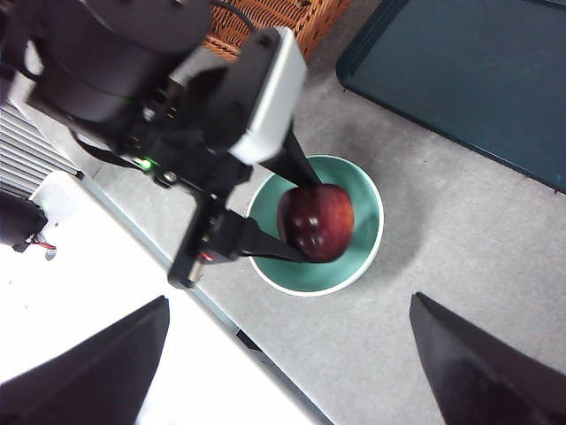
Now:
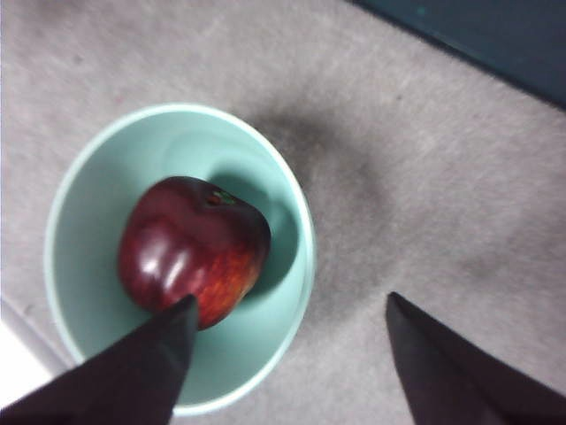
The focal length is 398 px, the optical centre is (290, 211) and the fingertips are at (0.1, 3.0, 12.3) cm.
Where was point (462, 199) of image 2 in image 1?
[460, 211]
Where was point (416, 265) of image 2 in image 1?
[434, 246]
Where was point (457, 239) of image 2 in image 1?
[457, 231]
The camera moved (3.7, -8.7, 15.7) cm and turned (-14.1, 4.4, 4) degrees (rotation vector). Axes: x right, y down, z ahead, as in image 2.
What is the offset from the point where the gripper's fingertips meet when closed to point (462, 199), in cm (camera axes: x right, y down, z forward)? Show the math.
Match in image 1: (460, 211)
Lens distortion: small
Without the rotation = (460, 211) rotated by (14.1, -4.4, -4) degrees = (426, 101)
Shift in y = 101 − 199 = -98 px
Pixels from centre = 101 − 211 = -110 px
Depth = (focal length × move down − pixels from centre × move ahead) ÷ shift = (398 × (-8.7) − (-110) × 15.7) ÷ (-98) = (-3462.6 − (-1727)) ÷ (-98) = -1735.6 ÷ (-98) = 17.7 cm
Right of the camera = (x − centre x) × depth ÷ focal length = (462 − 290) × 17.7 ÷ 398 = 7.6 cm
Down from the camera = (y − centre y) × depth ÷ focal length = (199 − 211) × 17.7 ÷ 398 = -0.5 cm
From the fingertips = (right, down, depth) − fingertips = (7.6, -0.5, 17.7) − (0.1, 3.0, 12.3) = (7.5, -3.5, 5.4) cm
Between the fingers? no
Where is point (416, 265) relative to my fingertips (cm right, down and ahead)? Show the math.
Match in image 1: (434, 246)
Lens distortion: small
Without the rotation = (434, 246) rotated by (14.1, -4.4, -4) degrees = (400, 139)
Shift in y = 139 − 265 = -126 px
Pixels from centre = 139 − 211 = -72 px
Depth = (focal length × move down − pixels from centre × move ahead) ÷ shift = (398 × (-8.7) − (-72) × 15.7) ÷ (-126) = (-3462.6 − (-1130.4)) ÷ (-126) = -2332.2 ÷ (-126) = 18.5 cm
Right of the camera = (x − centre x) × depth ÷ focal length = (416 − 290) × 18.5 ÷ 398 = 5.9 cm
Down from the camera = (y − centre y) × depth ÷ focal length = (265 − 211) × 18.5 ÷ 398 = 2.5 cm
From the fingertips = (right, down, depth) − fingertips = (5.9, 2.5, 18.5) − (0.1, 3.0, 12.3) = (5.8, -0.5, 6.2) cm
Between the fingers? no
